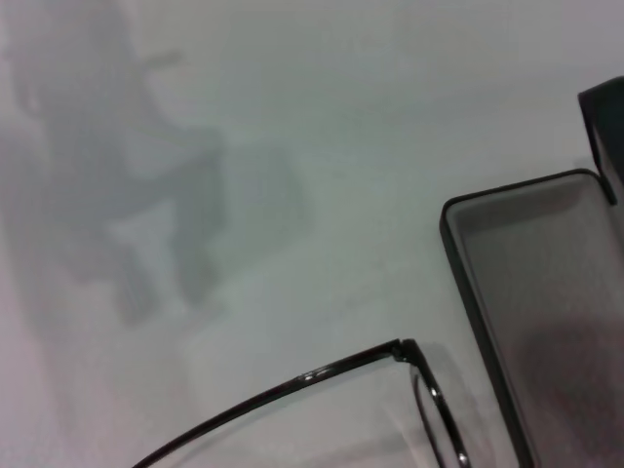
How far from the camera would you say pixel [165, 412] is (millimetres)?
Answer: 217 millimetres
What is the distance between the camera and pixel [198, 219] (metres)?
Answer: 0.24 metres
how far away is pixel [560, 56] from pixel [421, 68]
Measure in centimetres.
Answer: 6 centimetres
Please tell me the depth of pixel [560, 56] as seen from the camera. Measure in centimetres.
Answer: 27 centimetres
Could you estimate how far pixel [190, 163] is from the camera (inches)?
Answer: 10 inches
